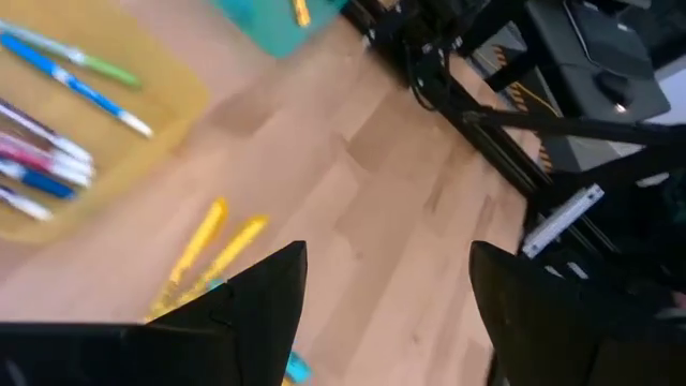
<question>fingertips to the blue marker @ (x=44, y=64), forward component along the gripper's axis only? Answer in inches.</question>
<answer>That'd be 8.8 inches.</answer>
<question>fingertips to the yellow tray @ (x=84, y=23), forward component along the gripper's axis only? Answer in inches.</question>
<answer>That'd be 11.0 inches.</answer>
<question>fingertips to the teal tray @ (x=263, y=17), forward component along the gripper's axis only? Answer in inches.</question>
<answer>That'd be 15.7 inches.</answer>
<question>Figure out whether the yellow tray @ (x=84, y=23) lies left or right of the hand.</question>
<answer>I'd say left.</answer>
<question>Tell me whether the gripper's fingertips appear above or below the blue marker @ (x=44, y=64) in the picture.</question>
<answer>In the picture, the gripper's fingertips are below the blue marker @ (x=44, y=64).</answer>
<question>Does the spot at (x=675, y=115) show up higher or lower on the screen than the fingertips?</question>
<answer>The spot at (x=675, y=115) is higher in the picture.</answer>
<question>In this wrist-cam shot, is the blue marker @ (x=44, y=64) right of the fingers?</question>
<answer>no</answer>
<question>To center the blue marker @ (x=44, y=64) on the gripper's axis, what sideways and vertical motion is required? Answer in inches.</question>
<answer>Go 10.8 inches left and 2.4 inches up.</answer>
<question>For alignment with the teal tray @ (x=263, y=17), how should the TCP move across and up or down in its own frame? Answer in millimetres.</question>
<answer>The gripper should go 118 millimetres left and 120 millimetres up.</answer>
